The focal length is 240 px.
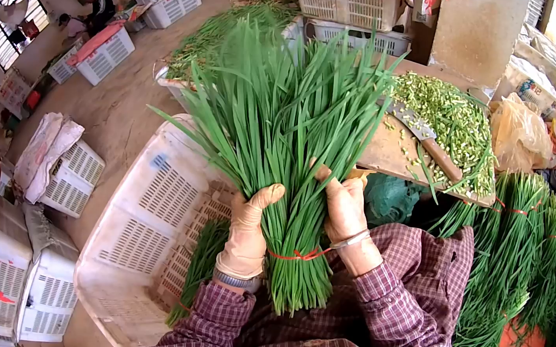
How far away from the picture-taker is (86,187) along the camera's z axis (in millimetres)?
1029

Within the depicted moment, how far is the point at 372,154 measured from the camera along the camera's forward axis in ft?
1.59

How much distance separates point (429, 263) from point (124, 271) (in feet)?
2.97

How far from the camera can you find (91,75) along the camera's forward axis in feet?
5.57

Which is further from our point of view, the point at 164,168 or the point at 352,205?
the point at 164,168

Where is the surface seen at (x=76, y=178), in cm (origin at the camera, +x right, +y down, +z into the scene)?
(-106.9, 3.0, 95.2)

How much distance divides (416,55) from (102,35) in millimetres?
2491

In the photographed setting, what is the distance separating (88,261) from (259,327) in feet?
1.78

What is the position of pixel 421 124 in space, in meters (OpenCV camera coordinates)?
(0.339, -0.113, 0.489)

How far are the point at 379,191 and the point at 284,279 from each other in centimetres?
36.7

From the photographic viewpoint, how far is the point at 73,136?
33.63 inches

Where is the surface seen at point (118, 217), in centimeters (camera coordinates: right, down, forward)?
(-49.4, 14.0, 62.5)

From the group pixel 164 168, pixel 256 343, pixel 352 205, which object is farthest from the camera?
pixel 164 168

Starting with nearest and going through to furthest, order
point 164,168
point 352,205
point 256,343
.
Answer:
point 352,205 → point 256,343 → point 164,168

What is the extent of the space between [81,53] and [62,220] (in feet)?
5.57

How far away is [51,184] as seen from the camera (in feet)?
2.61

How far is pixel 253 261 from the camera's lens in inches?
12.74

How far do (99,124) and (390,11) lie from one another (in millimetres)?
1887

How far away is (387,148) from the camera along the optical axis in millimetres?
489

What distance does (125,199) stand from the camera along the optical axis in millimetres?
631

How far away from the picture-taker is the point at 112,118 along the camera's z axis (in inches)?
54.65
